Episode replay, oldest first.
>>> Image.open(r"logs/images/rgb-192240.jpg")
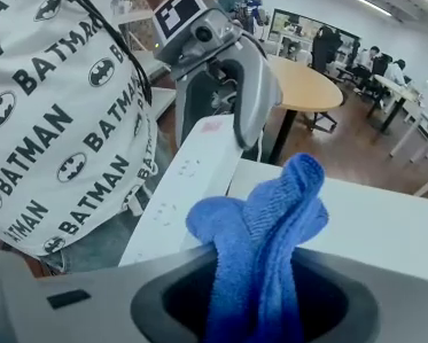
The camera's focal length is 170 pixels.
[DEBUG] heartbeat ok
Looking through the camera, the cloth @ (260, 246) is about 88mm away.
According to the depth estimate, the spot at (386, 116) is 2488mm from the camera.
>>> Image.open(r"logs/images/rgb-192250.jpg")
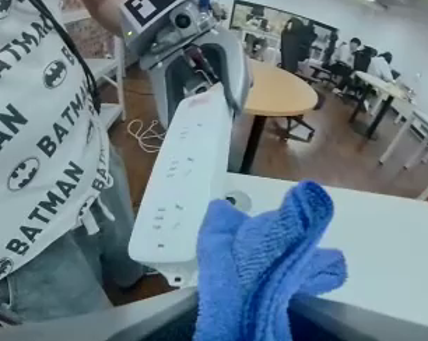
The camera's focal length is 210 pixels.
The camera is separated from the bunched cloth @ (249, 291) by 82mm.
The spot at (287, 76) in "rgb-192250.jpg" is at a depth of 1358mm.
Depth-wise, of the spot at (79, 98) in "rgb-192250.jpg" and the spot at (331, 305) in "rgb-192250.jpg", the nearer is the spot at (331, 305) in "rgb-192250.jpg".
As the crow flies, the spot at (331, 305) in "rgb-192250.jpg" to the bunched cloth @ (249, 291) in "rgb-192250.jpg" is 37mm.
